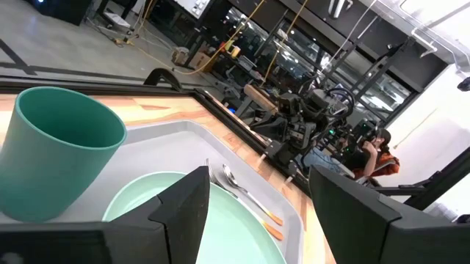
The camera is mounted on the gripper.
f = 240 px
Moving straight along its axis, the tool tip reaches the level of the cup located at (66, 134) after 11.3 centimeters.
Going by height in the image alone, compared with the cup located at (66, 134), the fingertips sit lower.
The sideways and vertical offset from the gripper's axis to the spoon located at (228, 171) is 3.1 centimeters left and 19.0 centimeters down.
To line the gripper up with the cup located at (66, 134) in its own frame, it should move 17.3 centimeters left and 2.1 centimeters down.
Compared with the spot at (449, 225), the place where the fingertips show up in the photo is higher.
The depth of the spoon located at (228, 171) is 50.2 centimeters.
